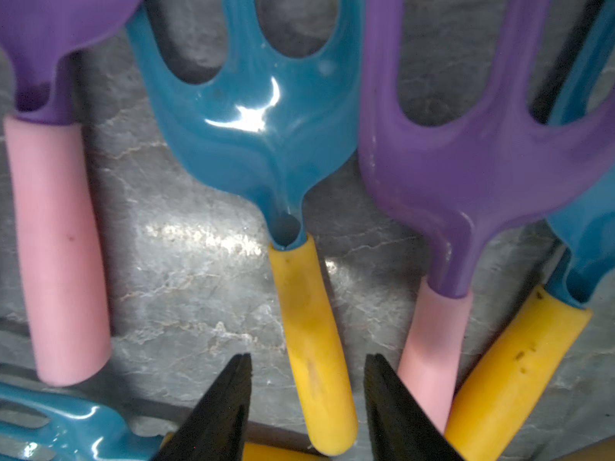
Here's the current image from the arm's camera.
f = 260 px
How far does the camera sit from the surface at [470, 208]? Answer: about 8.0 cm
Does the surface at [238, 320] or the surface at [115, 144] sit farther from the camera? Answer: the surface at [238, 320]
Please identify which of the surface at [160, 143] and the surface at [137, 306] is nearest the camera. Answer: the surface at [160, 143]
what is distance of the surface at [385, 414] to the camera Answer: about 7.6 cm
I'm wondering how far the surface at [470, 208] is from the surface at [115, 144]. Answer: about 12.3 cm
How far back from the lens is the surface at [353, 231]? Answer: about 10.5 cm
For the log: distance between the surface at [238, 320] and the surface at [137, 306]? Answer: about 4.8 cm
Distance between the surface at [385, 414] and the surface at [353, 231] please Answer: about 5.8 cm
